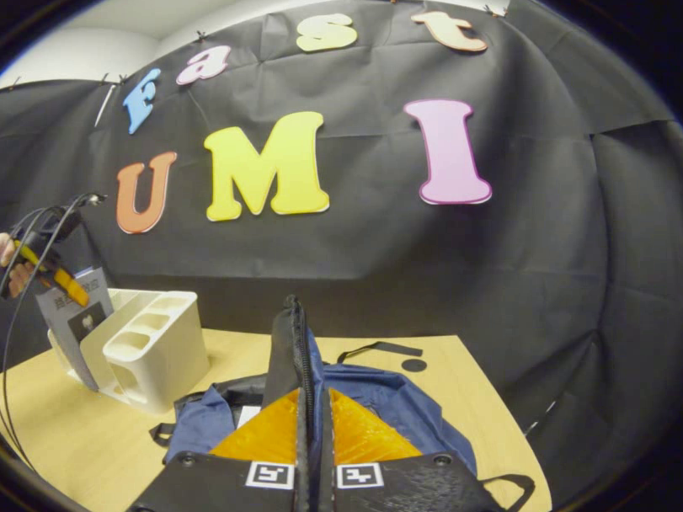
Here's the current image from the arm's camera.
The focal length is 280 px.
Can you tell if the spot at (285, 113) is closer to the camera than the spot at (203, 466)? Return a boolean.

False

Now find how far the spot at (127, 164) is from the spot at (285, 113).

Roughly 67.2 cm.

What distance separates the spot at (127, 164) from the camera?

Roughly 77.9 cm.

